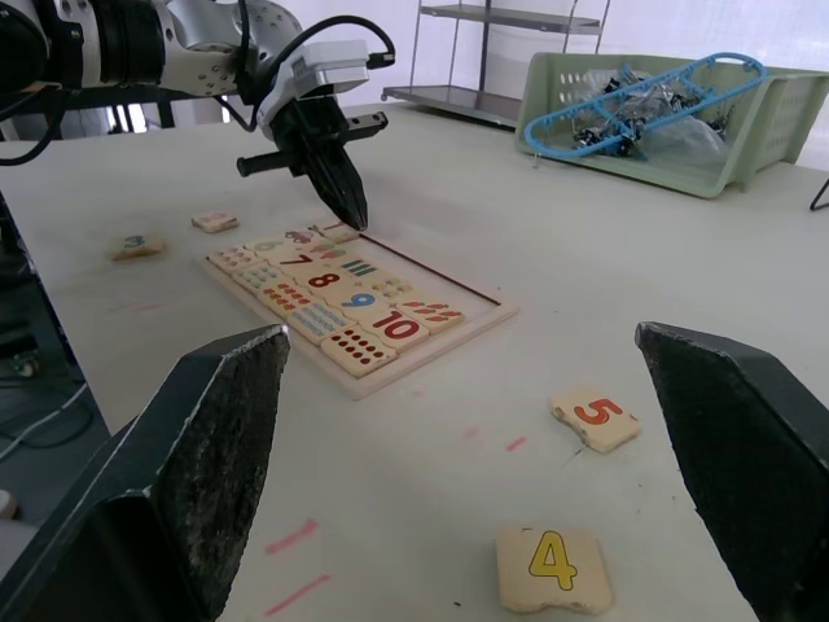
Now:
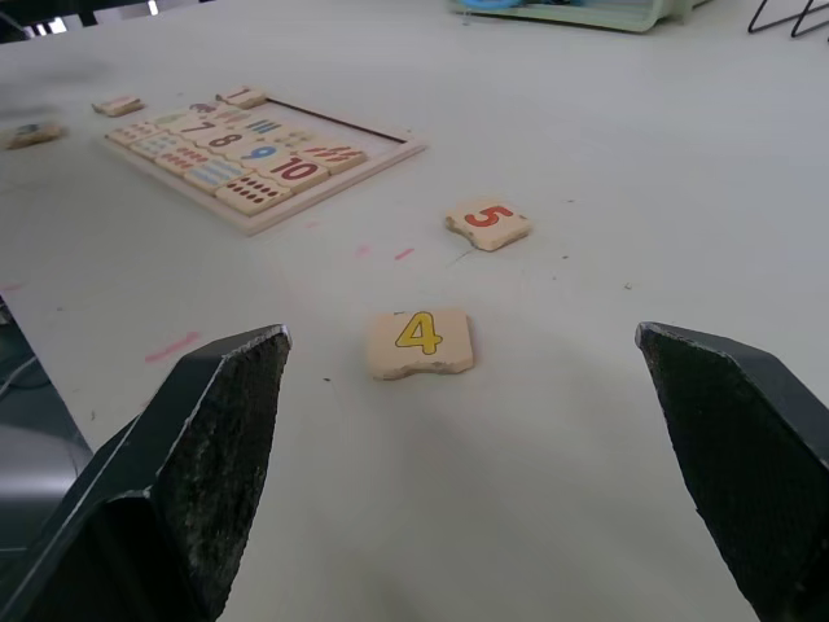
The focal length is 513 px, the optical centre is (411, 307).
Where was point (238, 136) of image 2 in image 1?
[336, 277]
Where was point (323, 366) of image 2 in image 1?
[452, 583]
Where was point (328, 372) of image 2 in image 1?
[458, 594]
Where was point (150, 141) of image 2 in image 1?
[251, 272]
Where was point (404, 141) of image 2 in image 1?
[499, 304]
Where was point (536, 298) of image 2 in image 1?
[659, 521]
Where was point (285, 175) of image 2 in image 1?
[388, 332]
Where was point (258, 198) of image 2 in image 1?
[364, 358]
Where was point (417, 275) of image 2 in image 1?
[533, 475]
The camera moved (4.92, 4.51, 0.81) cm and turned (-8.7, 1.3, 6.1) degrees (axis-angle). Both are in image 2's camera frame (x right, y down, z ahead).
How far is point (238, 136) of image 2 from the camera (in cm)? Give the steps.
Match in image 1: (336, 277)
Lens distortion: small
Without the rotation = (336, 277) rotated by (8.7, -1.3, -6.1) degrees = (315, 206)
Disparity in x = 315 - 238 = 77 px
Pixels from centre = 315 - 411 = -96 px
Depth = (focal length * move right - pixels from centre * move ahead) / disparity = (513 * 4.92 - (-96) * 0.81) / 77 = (2523.96 - (-77.76)) / 77 = 2601.72 / 77 = 33.8 cm
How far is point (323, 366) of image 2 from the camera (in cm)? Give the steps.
Match in image 1: (452, 583)
Lens distortion: small
Without the rotation = (452, 583) rotated by (8.7, -1.3, -6.1) degrees = (461, 484)
Disparity in x = 461 - 323 = 138 px
Pixels from centre = 461 - 411 = 50 px
Depth = (focal length * move right - pixels from centre * move ahead) / disparity = (513 * 4.92 - 50 * 0.81) / 138 = (2523.96 - 40.5) / 138 = 2483.46 / 138 = 18.0 cm
